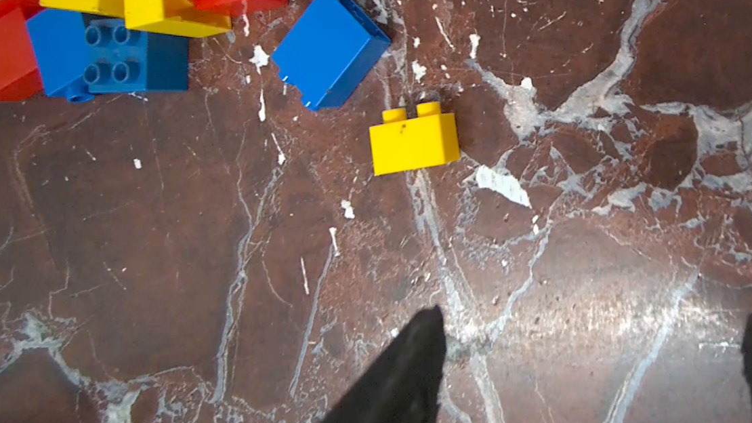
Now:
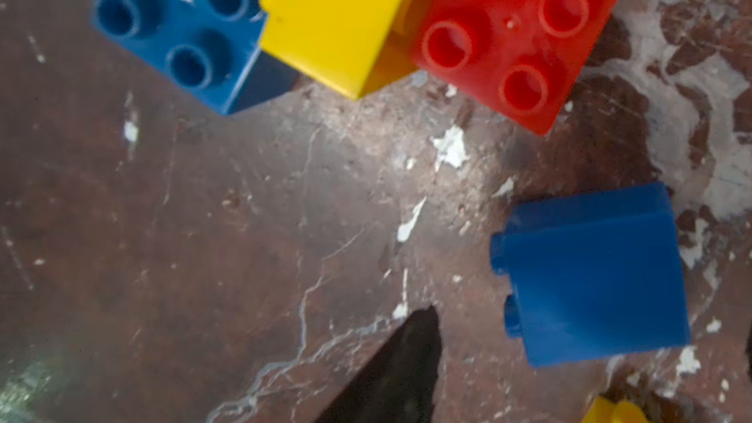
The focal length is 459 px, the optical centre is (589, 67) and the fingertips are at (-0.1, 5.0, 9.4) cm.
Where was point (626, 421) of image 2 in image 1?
[390, 113]
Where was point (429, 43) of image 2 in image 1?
out of view
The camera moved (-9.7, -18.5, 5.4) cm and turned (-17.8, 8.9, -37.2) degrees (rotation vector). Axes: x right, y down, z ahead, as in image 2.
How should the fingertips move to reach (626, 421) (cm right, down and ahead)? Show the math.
Same point in image 1: (390, 113)
Lens distortion: small
With the camera's turn undone = (390, 113) rotated by (17.8, -8.9, 37.2) degrees = (351, -201)
Disparity in y = -201 - 421 = -622 px
Pixels from centre = -201 - 67 = -268 px
Depth = (focal length * move down - pixels from centre * move ahead) / disparity = (459 * (-18.5) - (-268) * 5.4) / (-622) = (-8491.5 - (-1447.2)) / (-622) = -7044.3 / (-622) = 11.3 cm
Right of the camera: about 0.9 cm
Down from the camera: about 8.2 cm
Offset = (right, down, depth) - fingertips = (0.9, 8.2, 11.3) - (-0.1, 5.0, 9.4) = (1.0, 3.2, 1.9) cm
Between the fingers? no
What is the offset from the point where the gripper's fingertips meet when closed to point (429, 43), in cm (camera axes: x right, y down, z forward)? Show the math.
Same point in image 1: out of view, so can't triangulate
Depth by eye: about 8.5 cm
Right of the camera = (x - centre x) * depth / focal length = (429 - 589) * 8.5 / 459 = -3.0 cm
Down from the camera = (y - centre y) * depth / focal length = (43 - 67) * 8.5 / 459 = -0.4 cm
Offset = (right, down, depth) - fingertips = (-3.0, -0.4, 8.5) - (-0.1, 5.0, 9.4) = (-2.9, -5.4, -0.9) cm
Between the fingers? no
